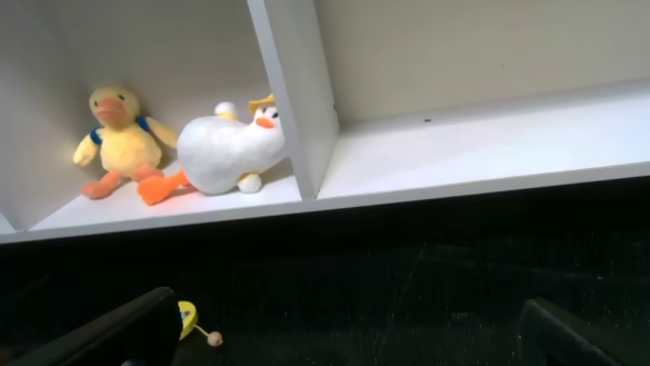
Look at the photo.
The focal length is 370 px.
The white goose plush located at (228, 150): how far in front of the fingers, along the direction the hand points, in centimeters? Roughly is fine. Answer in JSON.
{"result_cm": 24}
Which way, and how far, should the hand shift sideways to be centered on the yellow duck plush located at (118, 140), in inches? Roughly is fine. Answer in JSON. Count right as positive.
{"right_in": -11}
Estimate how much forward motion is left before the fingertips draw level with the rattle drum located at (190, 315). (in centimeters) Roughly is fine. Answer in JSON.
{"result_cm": 17}
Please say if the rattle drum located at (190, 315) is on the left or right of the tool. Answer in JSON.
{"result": "left"}
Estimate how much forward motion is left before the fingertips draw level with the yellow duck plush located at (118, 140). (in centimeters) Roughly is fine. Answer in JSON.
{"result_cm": 32}
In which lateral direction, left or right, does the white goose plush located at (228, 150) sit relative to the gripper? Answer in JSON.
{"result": "left"}
